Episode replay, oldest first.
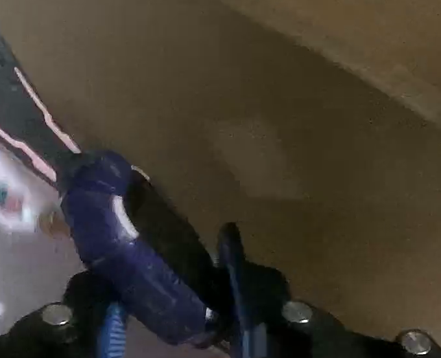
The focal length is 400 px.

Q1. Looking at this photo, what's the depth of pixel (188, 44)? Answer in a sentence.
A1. I'd say 12.1cm.

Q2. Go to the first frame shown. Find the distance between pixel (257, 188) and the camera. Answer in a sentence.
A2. It's about 14.0cm away.

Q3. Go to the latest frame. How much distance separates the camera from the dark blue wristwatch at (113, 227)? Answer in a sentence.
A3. That's 8.8cm.

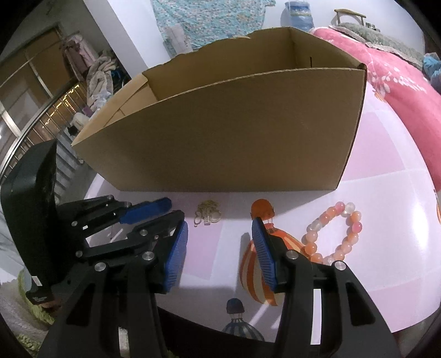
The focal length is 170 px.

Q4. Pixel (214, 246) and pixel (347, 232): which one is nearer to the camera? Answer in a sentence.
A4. Pixel (347, 232) is closest.

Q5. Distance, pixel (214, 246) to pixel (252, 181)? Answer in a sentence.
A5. I'd say 6.7cm.

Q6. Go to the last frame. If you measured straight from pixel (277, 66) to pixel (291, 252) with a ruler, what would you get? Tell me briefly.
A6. 27.6cm or so.

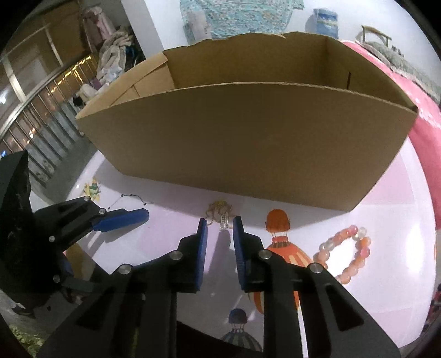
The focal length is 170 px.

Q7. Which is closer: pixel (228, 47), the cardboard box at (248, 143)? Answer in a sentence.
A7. The cardboard box at (248, 143) is closer to the camera.

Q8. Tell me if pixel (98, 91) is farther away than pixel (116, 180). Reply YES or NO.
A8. YES

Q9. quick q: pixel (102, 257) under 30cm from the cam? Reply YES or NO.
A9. YES

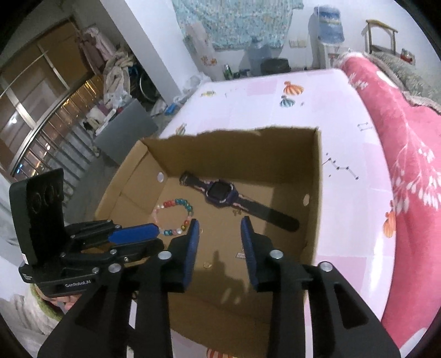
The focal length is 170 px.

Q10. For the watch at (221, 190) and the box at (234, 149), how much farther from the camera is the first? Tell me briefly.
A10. Around 4.8cm deeper.

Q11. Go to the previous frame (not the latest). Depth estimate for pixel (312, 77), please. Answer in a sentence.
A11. The camera is 20.3cm from pixel (312, 77).

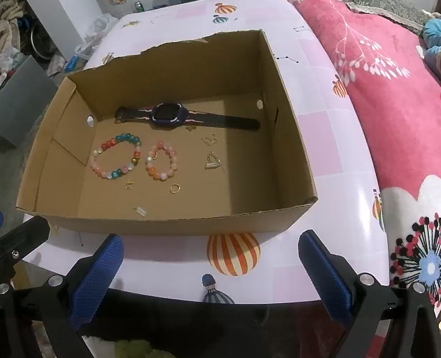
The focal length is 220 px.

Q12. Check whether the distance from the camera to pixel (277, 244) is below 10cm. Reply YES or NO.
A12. NO

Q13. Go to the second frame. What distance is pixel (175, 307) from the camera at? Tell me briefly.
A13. Estimated at 12.1cm.

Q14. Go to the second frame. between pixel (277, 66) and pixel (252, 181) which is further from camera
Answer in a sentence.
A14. Pixel (277, 66) is further.

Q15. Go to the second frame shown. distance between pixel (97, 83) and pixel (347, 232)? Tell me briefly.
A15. approx 222.6cm

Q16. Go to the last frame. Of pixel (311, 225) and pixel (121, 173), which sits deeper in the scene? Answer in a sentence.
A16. Pixel (121, 173) sits farther back.

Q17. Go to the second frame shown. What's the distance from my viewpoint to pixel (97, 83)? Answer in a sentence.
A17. It's about 130.5cm away.

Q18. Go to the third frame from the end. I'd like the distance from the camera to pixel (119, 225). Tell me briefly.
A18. Looks like 14.4cm.

